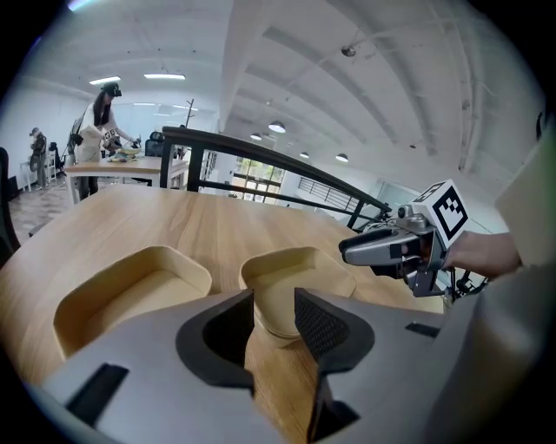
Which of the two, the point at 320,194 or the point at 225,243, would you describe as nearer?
the point at 225,243

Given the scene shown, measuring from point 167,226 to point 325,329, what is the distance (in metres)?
0.34

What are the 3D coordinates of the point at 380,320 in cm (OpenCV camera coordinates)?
(5.0, 4.6, 4.5)

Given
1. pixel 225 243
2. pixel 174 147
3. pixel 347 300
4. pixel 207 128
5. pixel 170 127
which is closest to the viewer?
pixel 347 300

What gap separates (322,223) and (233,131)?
6.58 m

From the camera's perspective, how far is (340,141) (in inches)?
197.81

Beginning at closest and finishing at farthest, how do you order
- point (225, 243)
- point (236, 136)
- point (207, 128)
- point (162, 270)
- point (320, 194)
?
1. point (162, 270)
2. point (225, 243)
3. point (207, 128)
4. point (236, 136)
5. point (320, 194)

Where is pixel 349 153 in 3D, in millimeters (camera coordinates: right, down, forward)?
(3339, -3321, 5188)

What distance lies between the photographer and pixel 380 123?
3.01 metres

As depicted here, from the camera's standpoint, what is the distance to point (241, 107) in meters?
3.92

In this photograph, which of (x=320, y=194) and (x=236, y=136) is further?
(x=320, y=194)

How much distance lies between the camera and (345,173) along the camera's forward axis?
574.1 centimetres

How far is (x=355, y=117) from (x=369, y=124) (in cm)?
56.4

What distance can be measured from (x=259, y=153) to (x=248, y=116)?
5727 millimetres

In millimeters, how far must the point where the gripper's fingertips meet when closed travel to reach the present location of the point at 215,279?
132

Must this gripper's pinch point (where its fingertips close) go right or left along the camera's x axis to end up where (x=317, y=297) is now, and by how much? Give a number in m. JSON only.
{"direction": "right", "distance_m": 0.019}

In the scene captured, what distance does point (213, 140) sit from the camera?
49.6 cm

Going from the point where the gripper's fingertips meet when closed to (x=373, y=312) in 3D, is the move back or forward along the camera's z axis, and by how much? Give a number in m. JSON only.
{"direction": "back", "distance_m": 0.057}

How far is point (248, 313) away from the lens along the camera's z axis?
0.270 ft

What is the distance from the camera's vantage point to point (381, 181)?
4.60 meters

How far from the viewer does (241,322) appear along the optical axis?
74 millimetres

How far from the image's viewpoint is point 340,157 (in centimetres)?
494.0

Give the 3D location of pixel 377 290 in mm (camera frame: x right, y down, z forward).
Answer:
(255, 167, 267)

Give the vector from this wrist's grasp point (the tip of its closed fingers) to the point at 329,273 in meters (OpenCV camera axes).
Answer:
(0.071, 0.021, 0.075)

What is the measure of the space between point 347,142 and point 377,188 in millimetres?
2499

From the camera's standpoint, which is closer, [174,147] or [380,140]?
[174,147]

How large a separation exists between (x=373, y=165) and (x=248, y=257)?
6318 millimetres
